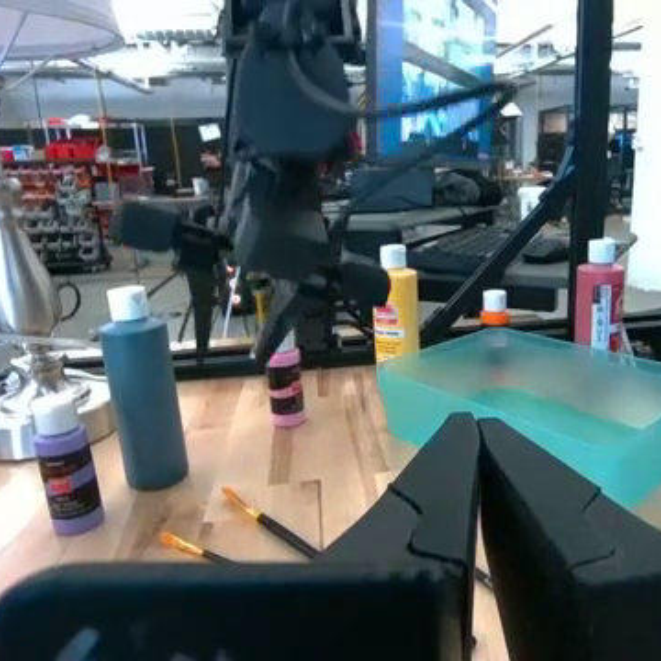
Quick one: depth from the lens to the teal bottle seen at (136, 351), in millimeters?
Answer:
459 mm
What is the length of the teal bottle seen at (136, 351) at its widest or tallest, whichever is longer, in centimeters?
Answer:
17.0 cm
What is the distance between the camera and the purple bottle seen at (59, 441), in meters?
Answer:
0.417 m
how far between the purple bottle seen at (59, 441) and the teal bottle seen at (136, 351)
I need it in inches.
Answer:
3.3 in
